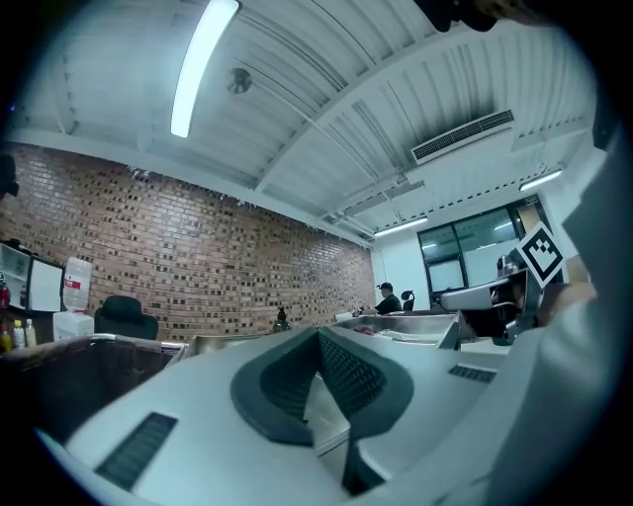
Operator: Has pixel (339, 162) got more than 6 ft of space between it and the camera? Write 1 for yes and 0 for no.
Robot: 1
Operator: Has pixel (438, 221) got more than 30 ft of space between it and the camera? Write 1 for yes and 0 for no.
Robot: 0
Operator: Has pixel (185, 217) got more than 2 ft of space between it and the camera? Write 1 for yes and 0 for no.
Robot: 1
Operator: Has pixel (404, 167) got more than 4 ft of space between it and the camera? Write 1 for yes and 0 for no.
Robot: 1
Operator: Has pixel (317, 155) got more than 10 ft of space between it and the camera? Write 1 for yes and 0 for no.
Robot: 0
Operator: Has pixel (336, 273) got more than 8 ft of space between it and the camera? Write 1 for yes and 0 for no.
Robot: 1
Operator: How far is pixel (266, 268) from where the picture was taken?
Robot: 8.9 ft, roughly.
